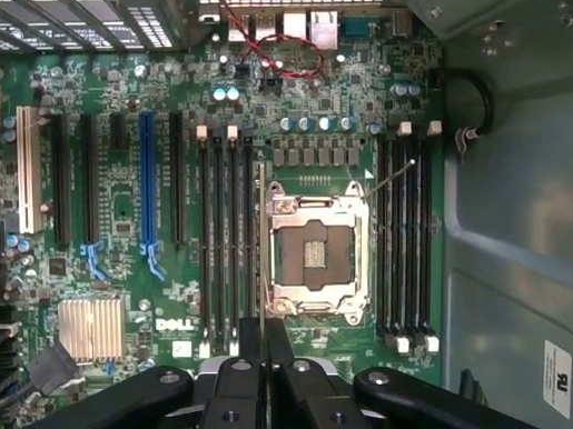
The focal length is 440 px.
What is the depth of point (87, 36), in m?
0.265
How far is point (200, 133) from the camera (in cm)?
28.9
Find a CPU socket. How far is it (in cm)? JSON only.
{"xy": [317, 231], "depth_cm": 30.9}
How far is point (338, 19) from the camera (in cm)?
29.0
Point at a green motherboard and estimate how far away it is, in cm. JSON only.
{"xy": [142, 187], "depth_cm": 30.3}
